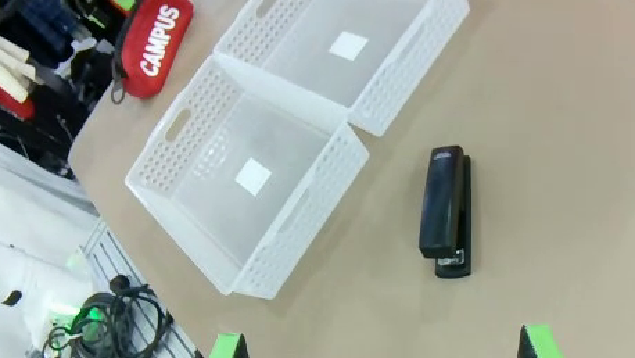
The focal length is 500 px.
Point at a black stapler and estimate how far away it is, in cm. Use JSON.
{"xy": [445, 231], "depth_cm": 41.1}
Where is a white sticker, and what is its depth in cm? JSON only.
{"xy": [350, 43], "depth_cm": 63.3}
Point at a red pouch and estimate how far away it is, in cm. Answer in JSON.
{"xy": [151, 35], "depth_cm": 82.4}
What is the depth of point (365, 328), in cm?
46.9
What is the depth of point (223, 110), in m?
0.69
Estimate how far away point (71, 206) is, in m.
1.95
